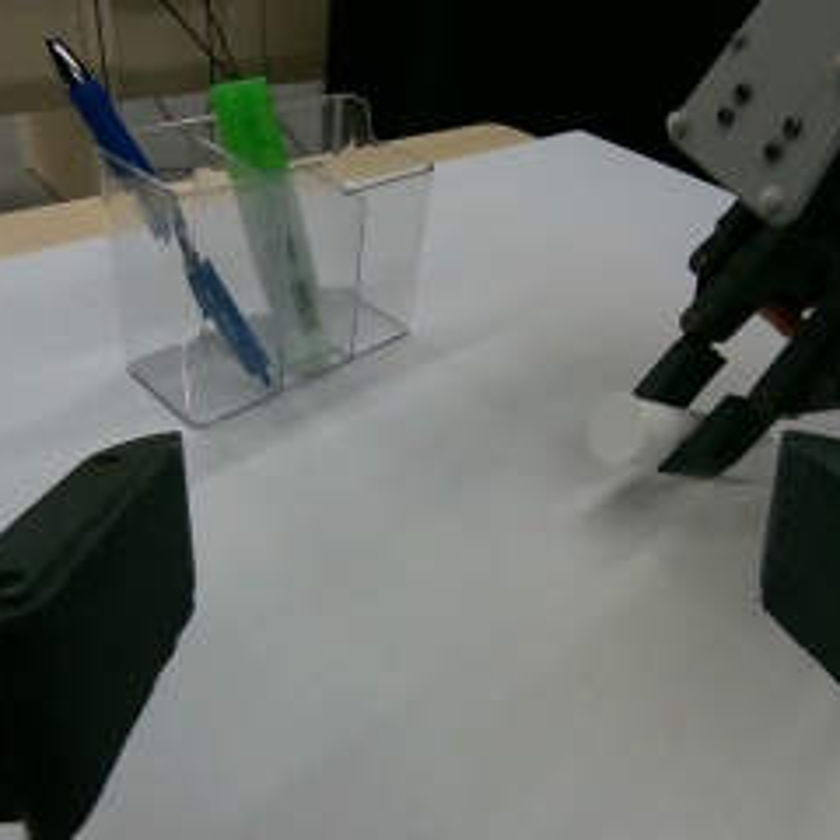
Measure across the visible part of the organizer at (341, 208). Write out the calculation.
Actual size ~ 13.2 cm
Edges: (113, 286), (420, 233)
Size in pixels = sqrt((420 - 113)**2 + (286 - 233)**2) = 312 px
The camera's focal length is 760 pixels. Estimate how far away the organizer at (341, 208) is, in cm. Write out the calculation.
Depth = focal length * actual size / size in pixels = 760 * 13.2 / 312 = 32.2 cm
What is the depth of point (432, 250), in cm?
46.3
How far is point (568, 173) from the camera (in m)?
0.595
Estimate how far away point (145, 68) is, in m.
1.573
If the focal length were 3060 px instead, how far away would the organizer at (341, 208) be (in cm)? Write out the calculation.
Depth = focal length * actual size / size in pixels = 3060 * 13.2 / 312 = 129.5 cm
